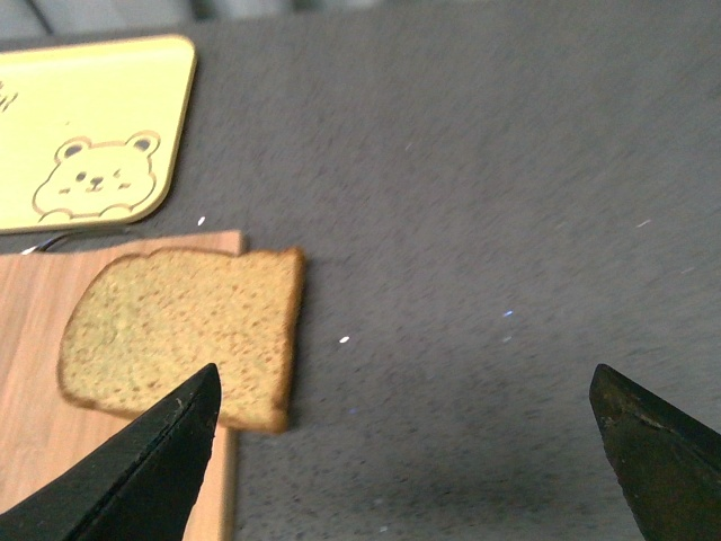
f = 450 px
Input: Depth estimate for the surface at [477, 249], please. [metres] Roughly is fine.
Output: 0.31 metres
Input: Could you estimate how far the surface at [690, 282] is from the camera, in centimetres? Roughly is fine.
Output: 29 centimetres
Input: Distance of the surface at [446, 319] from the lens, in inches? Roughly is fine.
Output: 11 inches
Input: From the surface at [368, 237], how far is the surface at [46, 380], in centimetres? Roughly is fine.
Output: 23 centimetres
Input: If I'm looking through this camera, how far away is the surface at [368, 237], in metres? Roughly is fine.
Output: 0.33 metres
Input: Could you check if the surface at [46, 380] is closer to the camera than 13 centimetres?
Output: nope
